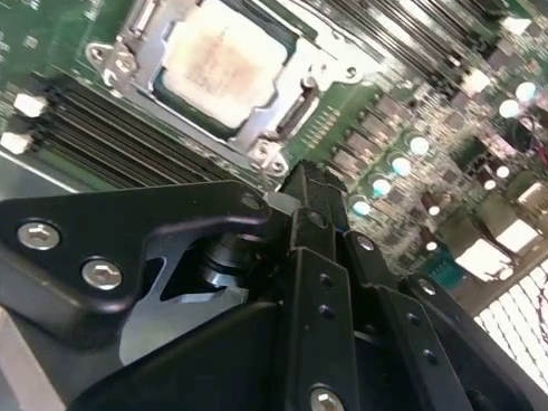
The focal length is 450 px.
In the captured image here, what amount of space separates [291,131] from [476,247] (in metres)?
0.102

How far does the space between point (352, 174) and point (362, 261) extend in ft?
0.364

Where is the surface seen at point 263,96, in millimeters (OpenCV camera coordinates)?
(-4, -47, 192)

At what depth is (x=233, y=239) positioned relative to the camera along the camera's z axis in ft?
0.346

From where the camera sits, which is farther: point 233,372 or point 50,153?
point 50,153

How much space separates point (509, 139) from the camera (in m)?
0.203

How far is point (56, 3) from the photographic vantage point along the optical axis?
18.1 centimetres

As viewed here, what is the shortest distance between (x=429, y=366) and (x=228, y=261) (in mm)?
51

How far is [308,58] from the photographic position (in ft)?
0.602

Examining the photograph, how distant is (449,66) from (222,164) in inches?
4.35

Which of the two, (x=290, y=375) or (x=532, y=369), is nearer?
(x=290, y=375)

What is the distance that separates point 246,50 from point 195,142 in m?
0.052

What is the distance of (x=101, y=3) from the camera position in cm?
18.0

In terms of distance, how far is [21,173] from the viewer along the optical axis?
0.207 meters

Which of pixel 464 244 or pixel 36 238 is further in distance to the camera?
pixel 464 244

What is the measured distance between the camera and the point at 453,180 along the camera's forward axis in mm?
218

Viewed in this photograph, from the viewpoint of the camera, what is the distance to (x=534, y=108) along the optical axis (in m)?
0.199

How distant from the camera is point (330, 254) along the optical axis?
0.107 meters

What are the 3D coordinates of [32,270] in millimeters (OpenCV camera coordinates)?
(-35, 10, 64)

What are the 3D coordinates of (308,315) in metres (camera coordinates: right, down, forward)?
(0.006, 0.019, 0.078)

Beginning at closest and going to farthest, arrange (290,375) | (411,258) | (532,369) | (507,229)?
(290,375) < (532,369) < (507,229) < (411,258)

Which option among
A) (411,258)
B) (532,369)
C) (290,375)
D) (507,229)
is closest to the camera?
(290,375)

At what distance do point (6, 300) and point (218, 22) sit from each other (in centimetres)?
14.0
